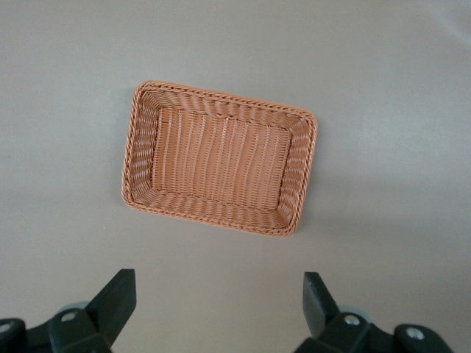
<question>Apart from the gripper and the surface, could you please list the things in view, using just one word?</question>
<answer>Basket</answer>
<question>What up/down adjustment of the end effector, in its own frame, centers it on the brown basket @ (221,95) in centimetres? Answer in a sentence.</question>
<answer>It's 18.5 cm up.</answer>
<question>how far is the brown basket @ (221,95) in front of gripper along the direction its pointing
(in centimetres) Tell me briefly.</question>
<answer>About 37.5 cm, forward only.</answer>
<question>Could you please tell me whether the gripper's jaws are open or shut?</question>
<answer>The gripper's jaws are open.</answer>
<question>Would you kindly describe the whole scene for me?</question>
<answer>An empty, rectangular woven basket in an orange-brown colour rests on a plain, pale grey surface, turned at a slight angle. Two black gripper fingers reach in from the bottom corners of the photo.</answer>
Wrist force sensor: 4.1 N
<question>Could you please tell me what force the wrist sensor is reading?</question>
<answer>4.1 N</answer>
